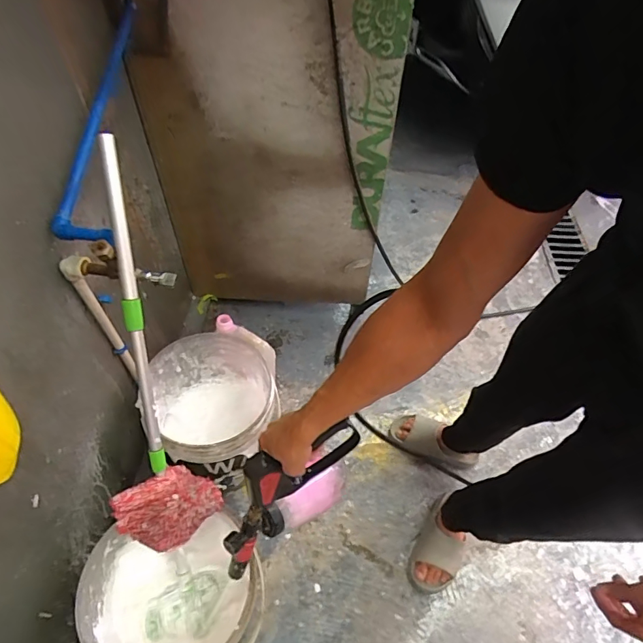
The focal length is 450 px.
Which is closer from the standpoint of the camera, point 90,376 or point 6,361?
point 6,361

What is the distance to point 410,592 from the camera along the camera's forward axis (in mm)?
1135

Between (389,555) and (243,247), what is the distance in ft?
3.23

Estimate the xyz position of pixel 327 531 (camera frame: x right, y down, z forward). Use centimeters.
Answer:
(1.7, 58.2, 122.6)

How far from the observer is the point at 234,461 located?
109.5cm

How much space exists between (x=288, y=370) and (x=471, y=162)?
1.72 meters

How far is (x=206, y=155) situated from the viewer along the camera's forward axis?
1160mm

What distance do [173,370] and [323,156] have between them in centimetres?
66.9

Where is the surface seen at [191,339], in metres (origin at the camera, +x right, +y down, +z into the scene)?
(-0.323, 0.045, 1.111)

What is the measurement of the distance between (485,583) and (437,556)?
6.33 inches

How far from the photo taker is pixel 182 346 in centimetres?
110.8

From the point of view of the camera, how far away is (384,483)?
133.0cm

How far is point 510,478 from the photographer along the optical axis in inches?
34.15

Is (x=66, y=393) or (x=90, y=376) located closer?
(x=66, y=393)

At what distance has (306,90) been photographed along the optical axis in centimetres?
103.2

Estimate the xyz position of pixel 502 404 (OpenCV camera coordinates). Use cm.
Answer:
(35.5, 16.4, 87.2)

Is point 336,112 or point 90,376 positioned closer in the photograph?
point 90,376

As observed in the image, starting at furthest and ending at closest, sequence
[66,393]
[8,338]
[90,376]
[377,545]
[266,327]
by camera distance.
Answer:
1. [266,327]
2. [377,545]
3. [90,376]
4. [66,393]
5. [8,338]

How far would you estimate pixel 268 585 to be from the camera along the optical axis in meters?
1.13

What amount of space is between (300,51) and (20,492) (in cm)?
99.5

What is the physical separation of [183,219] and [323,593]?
1078 mm

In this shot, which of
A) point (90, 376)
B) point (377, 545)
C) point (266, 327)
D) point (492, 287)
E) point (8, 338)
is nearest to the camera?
point (492, 287)

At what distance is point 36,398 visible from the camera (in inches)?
30.33
